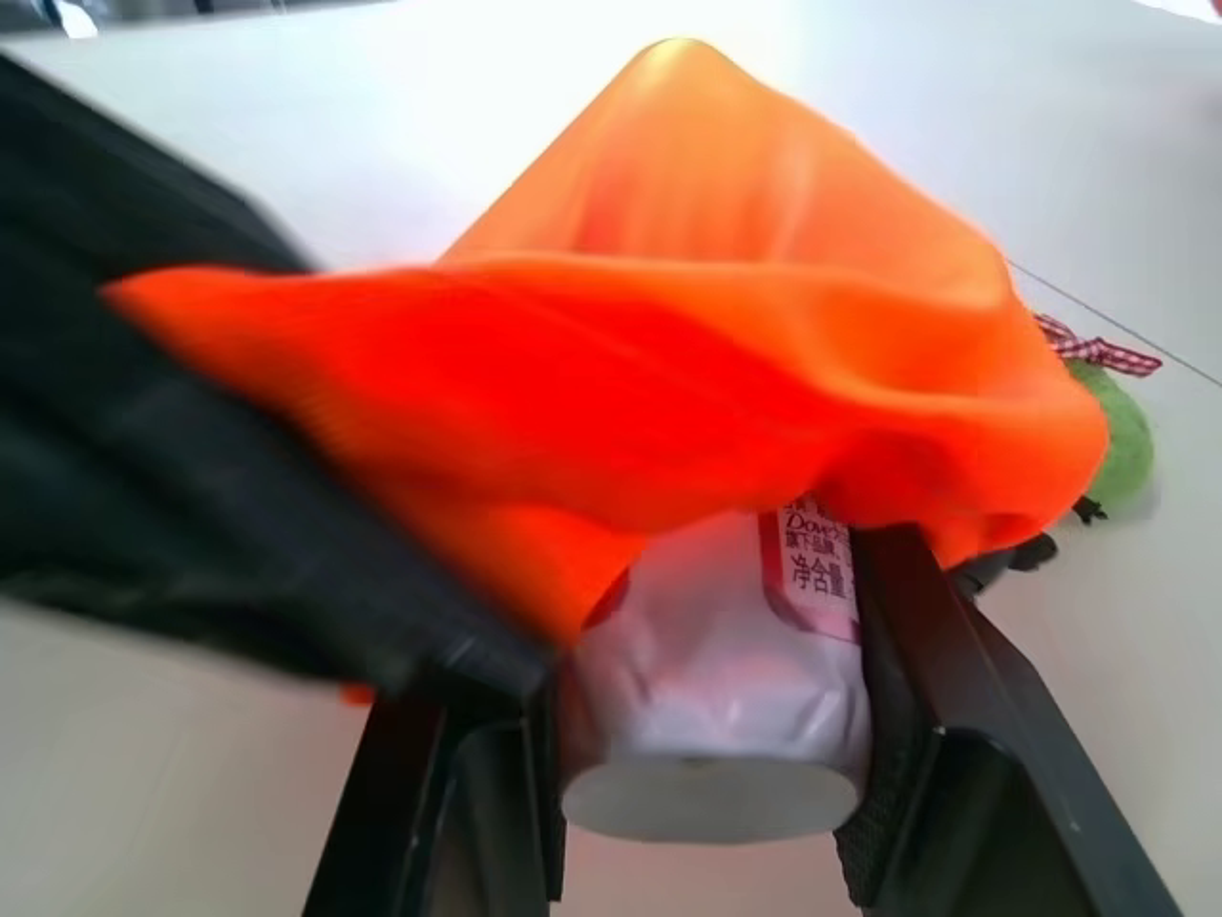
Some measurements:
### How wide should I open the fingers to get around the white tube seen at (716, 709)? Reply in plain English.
roughly 2.6 centimeters

